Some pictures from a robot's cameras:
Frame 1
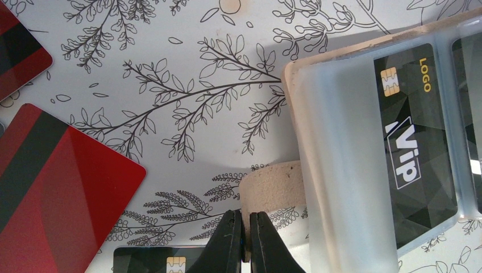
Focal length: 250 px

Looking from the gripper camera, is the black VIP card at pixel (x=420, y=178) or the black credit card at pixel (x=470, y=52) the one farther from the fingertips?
The black credit card

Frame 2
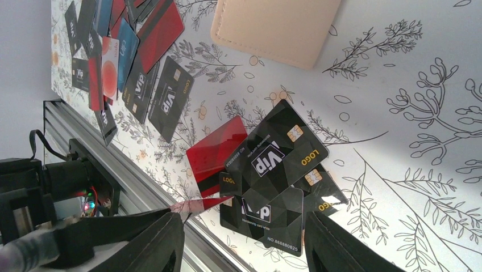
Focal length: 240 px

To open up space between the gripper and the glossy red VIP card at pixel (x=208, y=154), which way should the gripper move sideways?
Right

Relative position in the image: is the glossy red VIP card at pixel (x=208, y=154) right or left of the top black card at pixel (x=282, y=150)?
Left

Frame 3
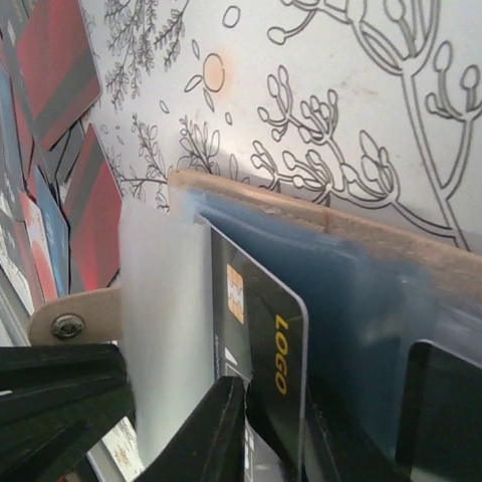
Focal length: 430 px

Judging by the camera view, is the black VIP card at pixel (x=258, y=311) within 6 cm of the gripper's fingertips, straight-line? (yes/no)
Yes

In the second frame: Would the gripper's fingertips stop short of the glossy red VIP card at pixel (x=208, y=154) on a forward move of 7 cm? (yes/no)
Yes

